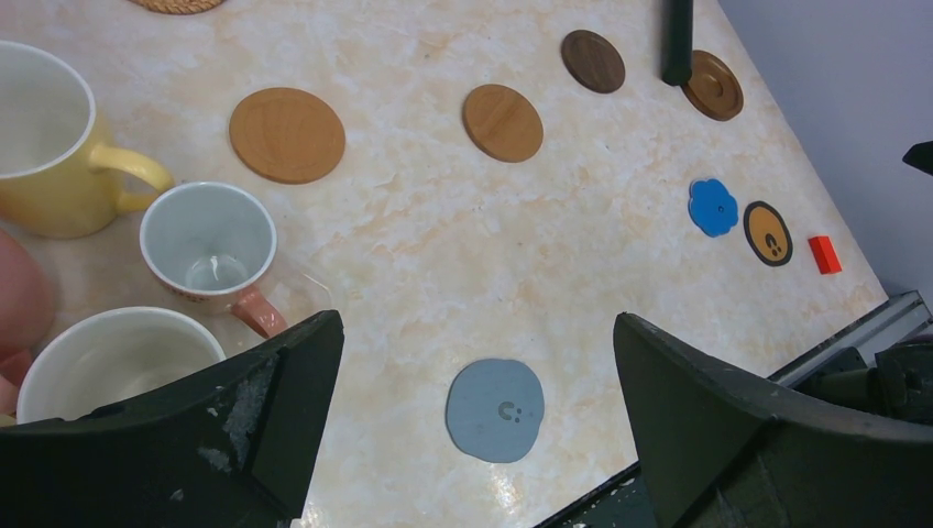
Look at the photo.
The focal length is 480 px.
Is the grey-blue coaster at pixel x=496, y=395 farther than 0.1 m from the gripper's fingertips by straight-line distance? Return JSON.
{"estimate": true}
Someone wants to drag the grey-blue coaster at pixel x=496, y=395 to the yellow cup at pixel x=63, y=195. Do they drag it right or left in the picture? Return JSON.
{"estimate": "left"}
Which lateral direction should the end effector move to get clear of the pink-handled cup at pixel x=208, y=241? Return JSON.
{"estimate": "right"}
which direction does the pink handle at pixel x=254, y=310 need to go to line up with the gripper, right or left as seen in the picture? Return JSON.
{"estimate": "right"}
